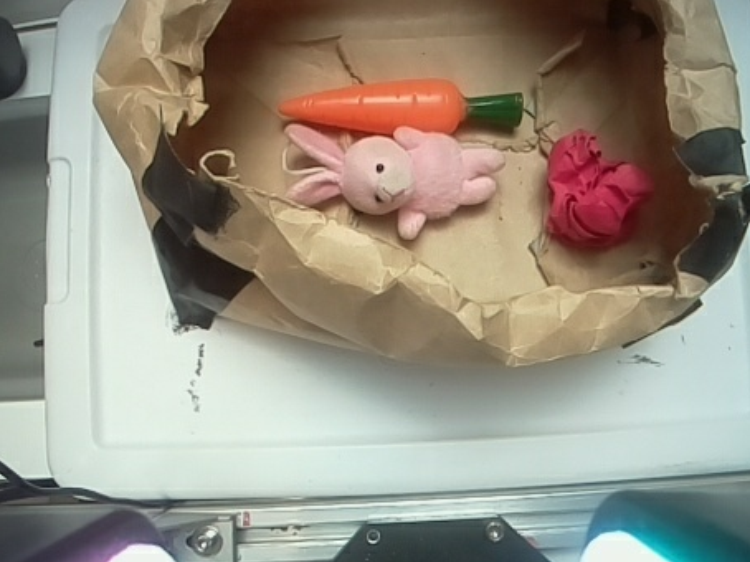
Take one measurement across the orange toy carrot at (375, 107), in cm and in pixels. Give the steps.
Actual size ~ 13.7 cm
Endpoints: (279, 110), (522, 104)
Size in pixels = sqrt((522 - 279)**2 + (110 - 104)**2) = 243 px
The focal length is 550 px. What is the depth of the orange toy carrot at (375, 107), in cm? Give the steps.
Depth = focal length * actual size / size in pixels = 550 * 13.7 / 243 = 31.0 cm
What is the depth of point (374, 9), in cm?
31.5
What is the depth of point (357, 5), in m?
0.313
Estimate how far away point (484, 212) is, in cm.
30.9
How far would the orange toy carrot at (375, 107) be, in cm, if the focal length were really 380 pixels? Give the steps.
Depth = focal length * actual size / size in pixels = 380 * 13.7 / 243 = 21.4 cm
